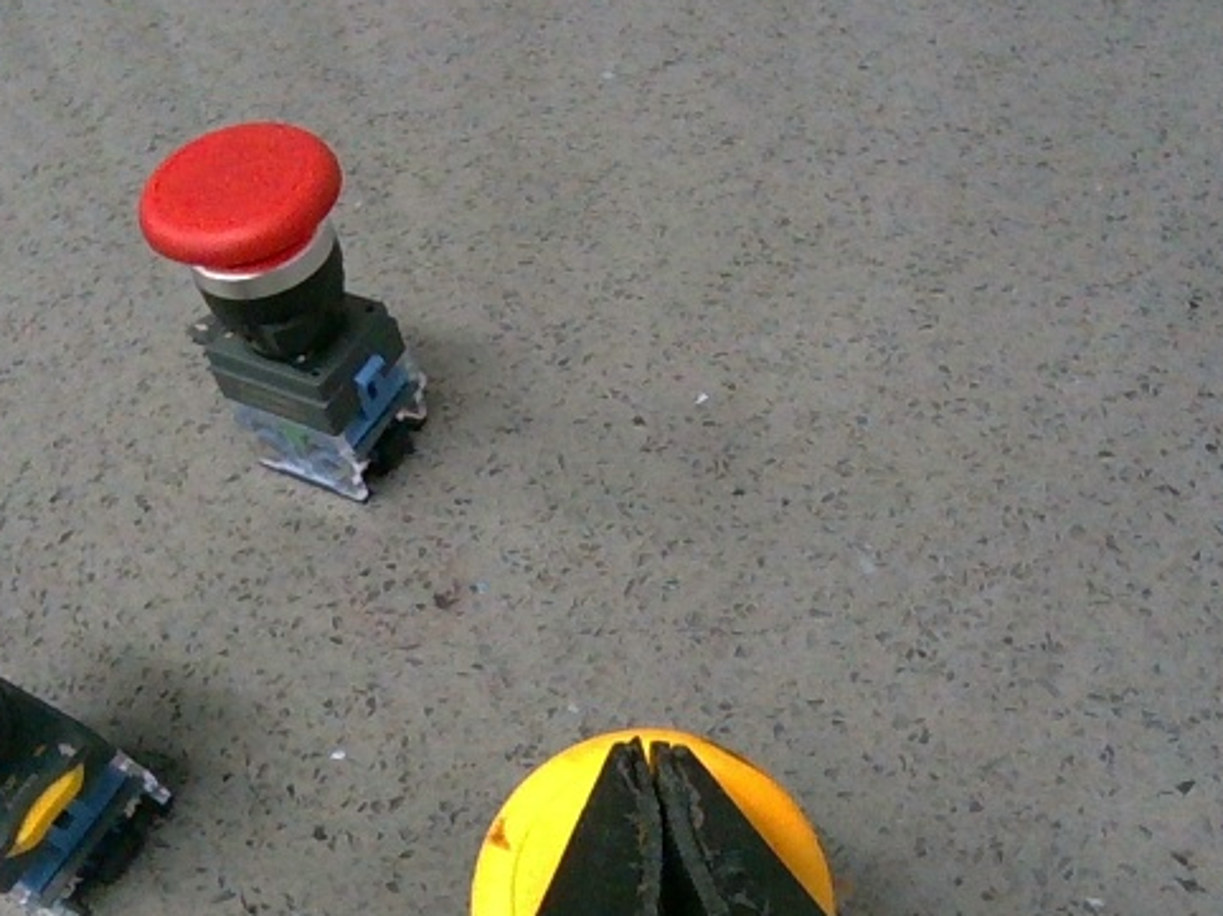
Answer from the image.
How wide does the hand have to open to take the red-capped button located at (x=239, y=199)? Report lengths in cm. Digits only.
3.6
